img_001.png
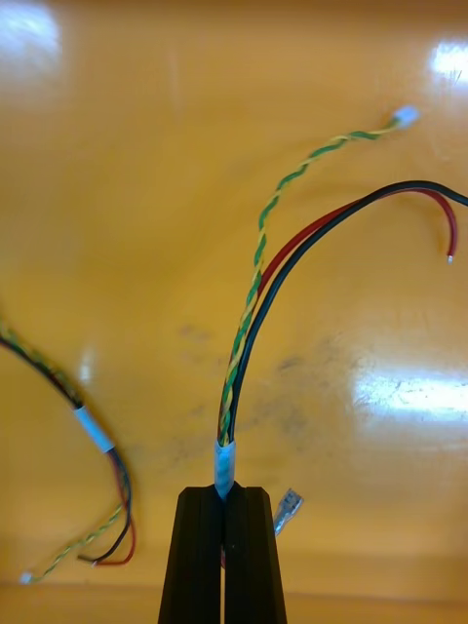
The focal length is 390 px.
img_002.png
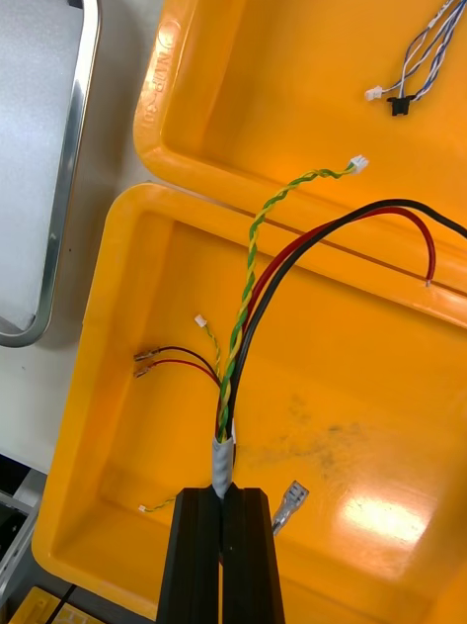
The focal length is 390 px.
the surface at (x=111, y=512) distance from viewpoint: 34.3 centimeters
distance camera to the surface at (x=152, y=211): 20.7 centimeters
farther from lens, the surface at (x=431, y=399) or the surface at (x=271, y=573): the surface at (x=431, y=399)
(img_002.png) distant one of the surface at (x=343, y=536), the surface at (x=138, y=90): the surface at (x=343, y=536)
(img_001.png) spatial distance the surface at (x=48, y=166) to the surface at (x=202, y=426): 10.4 centimeters
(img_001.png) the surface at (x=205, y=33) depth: 9.2 centimeters
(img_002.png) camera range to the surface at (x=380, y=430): 29.0 centimeters
